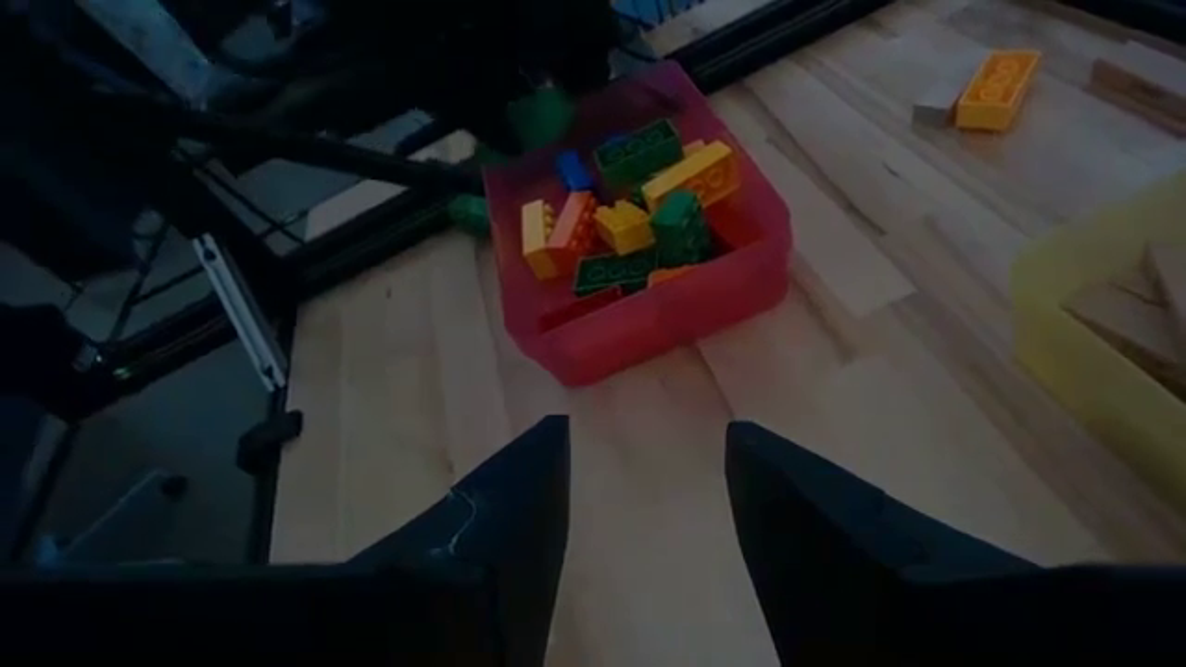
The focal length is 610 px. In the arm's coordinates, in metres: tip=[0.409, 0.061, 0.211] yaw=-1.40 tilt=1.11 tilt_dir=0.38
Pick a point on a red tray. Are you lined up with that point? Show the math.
Red tray: pixel (640, 315)
Going straight down, the gripper lands: below the image
Gap right in the image ≈ -0.056 m
Gap up in the image ≈ 0.196 m
Image right, in the arm's axes = (cos(yaw), sin(yaw)) = (cos(-1.40), sin(-1.40)) = (0.170, -0.985)
Image up, in the arm's axes = (-sin(yaw), cos(yaw)) = (0.985, 0.170)
Move = gap right × image right + gap up × image up = -0.056 × (0.170, -0.985) + 0.196 × (0.985, 0.170) = (0.184, 0.088) m
New position = tip + move = (0.409, 0.061) + (0.184, 0.088) = (0.593, 0.149) m
Distance to move = √(0.184² + 0.088²) = 0.204 m
Lined up (within 0.02 m)? 0.204 ≥ 0.02, so no
